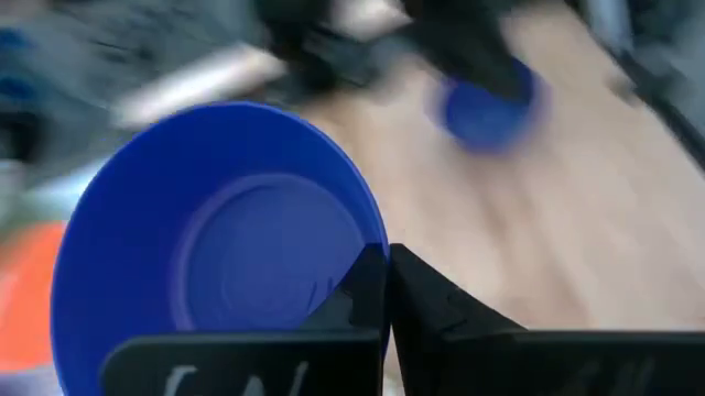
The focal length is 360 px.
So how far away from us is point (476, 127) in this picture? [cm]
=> 41.4
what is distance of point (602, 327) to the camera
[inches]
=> 12.1
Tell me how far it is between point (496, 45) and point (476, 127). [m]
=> 0.170
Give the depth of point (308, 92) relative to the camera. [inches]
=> 20.9
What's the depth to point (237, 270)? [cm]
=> 14.9
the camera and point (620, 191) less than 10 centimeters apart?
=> No.
